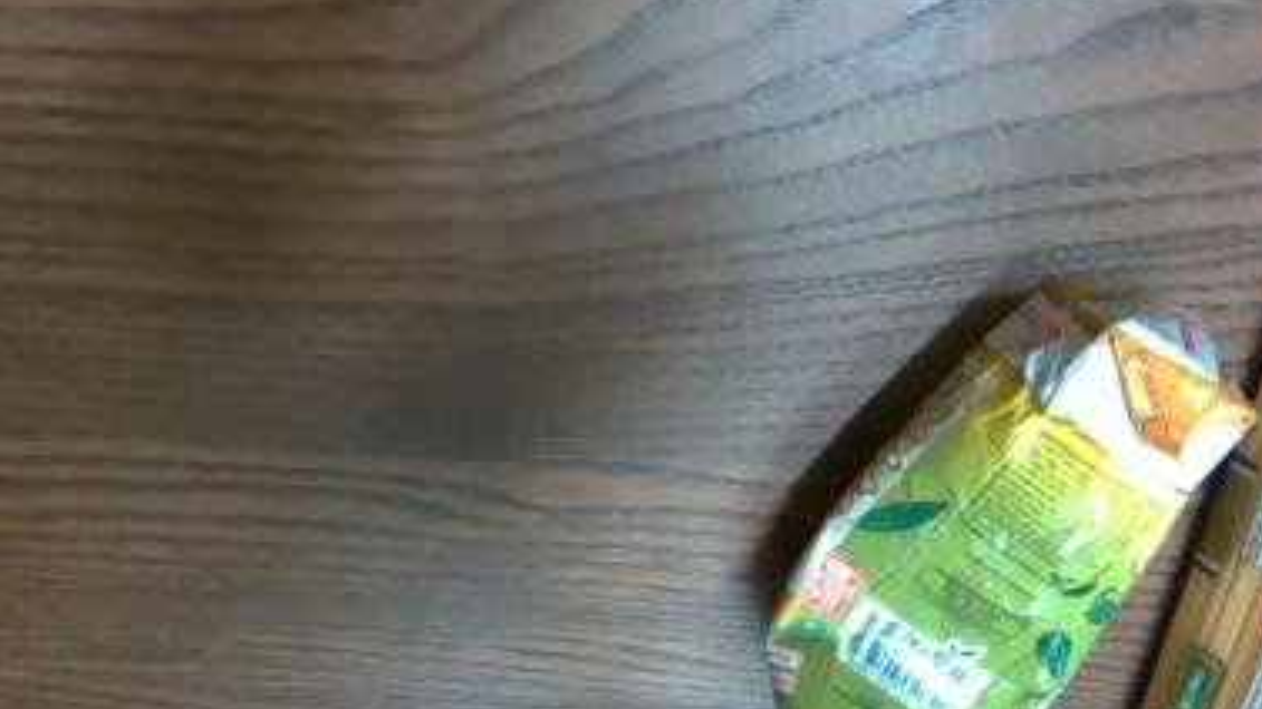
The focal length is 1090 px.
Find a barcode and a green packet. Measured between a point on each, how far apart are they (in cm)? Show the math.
Barcode: pixel (928, 673), depth ≈ 26.2 cm
Green packet: pixel (995, 526), depth ≈ 24.4 cm
Offset across the image ≈ 3.9 cm
Depth offset = 26.2 - 24.4 = 1.8 cm
Straight-line distance = √(offset across the image² + depth offset²) = √(3.9² + 1.8²) = 4.3 cm
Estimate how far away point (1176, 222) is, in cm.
26.9
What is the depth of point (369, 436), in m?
0.285
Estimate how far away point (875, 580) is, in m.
0.261
